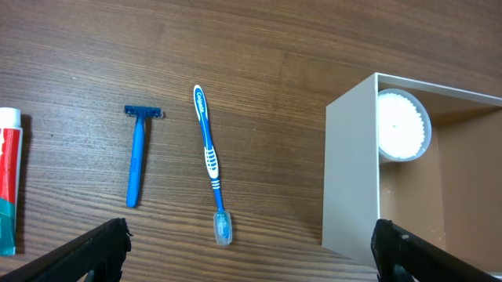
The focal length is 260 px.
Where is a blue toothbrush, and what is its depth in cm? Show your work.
Location: (222, 219)
Opposite edges: (201, 88), (225, 245)
Size in the image = sqrt((225 - 201)**2 + (245 - 88)**2) = 159 px
Actual size ~ 18.4 cm
Distance = focal length * actual size / size in the image = 260 * 18.4 / 159 = 30.1 cm
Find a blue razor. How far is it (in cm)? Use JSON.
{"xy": [143, 113], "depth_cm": 28.7}
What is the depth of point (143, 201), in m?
0.280
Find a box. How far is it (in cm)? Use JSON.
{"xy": [434, 193], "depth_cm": 35.7}
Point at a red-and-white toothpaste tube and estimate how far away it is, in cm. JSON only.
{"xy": [11, 130], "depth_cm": 25.2}
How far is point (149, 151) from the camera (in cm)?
29.2
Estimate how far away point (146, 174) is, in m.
0.286
